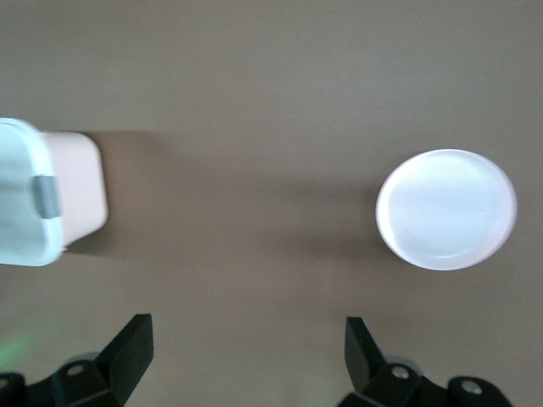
**round white plate visible? Answer yes or no.**
Yes.

